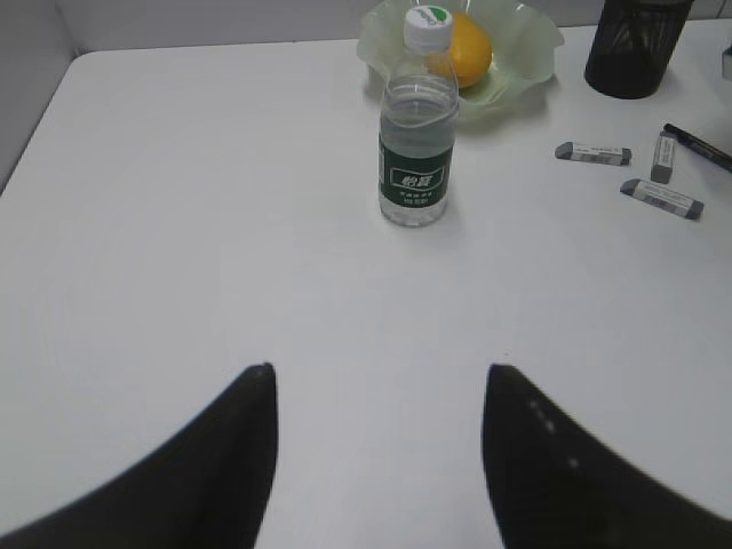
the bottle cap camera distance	36 cm.
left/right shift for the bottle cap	Right: 4 cm.
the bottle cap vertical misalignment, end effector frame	Up: 8 cm.
